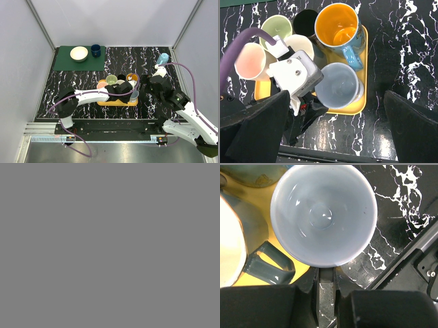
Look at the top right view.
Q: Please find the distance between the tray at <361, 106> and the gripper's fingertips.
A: Approximately 24.2 centimeters.
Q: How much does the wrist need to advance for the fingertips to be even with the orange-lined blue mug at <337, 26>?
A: Looks like 24.6 centimeters.
